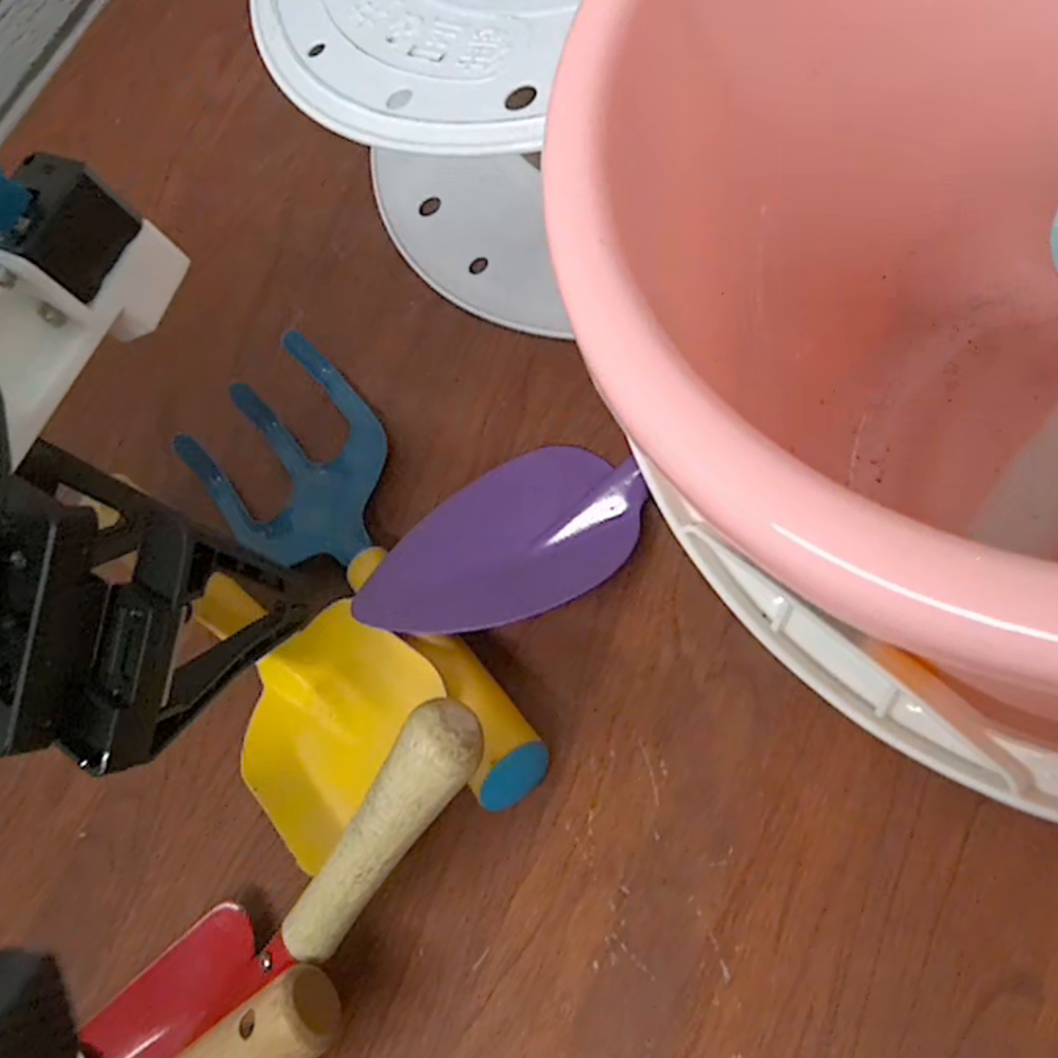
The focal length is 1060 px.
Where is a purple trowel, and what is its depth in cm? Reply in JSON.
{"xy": [530, 535], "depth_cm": 37.2}
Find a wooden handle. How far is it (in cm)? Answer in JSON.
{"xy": [279, 1033], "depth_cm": 29.0}
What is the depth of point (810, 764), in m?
0.306
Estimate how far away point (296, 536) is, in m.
0.407
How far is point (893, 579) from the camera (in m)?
0.140
